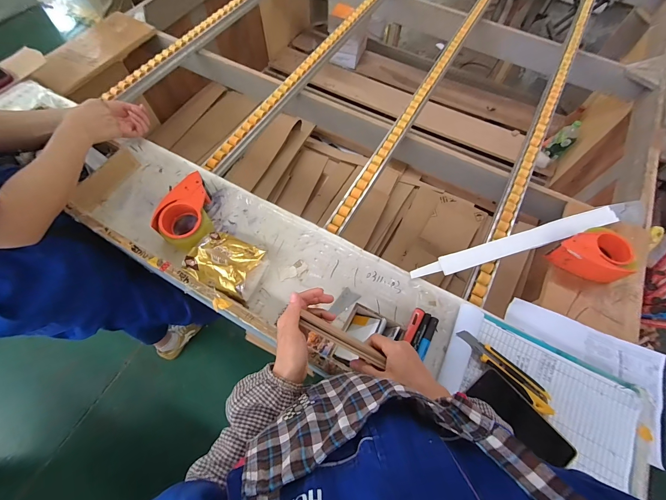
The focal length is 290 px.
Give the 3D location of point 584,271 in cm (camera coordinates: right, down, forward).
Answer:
(54.0, 4.6, 62.7)

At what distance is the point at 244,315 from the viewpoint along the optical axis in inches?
19.72

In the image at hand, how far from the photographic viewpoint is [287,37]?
6.298 feet

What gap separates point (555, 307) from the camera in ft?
2.05

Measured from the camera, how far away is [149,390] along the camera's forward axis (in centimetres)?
132.2

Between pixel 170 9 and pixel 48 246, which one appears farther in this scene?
pixel 170 9

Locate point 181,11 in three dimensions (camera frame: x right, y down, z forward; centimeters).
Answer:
(-64.2, -101.2, 126.0)

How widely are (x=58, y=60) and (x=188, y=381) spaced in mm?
1293

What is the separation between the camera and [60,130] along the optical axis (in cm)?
54.7

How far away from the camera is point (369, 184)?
74.6cm

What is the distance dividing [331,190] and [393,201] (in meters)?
0.30

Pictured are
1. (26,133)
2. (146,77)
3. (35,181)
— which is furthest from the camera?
(146,77)

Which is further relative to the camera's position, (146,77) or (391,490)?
(146,77)

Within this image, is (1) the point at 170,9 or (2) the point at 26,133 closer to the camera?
(2) the point at 26,133

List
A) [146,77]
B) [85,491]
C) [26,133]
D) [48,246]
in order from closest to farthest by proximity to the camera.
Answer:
[48,246]
[26,133]
[146,77]
[85,491]

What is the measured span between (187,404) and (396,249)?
115.6 centimetres

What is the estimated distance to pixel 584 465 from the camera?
45.1 centimetres

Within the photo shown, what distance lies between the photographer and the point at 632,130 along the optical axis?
0.95 metres

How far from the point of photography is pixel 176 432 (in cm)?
125.3

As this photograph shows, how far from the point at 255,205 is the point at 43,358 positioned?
153.1 centimetres

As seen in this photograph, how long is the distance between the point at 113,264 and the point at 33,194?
213 millimetres

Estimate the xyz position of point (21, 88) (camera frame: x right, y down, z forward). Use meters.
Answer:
(-0.865, -0.449, 0.822)

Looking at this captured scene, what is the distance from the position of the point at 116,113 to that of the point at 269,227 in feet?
1.57
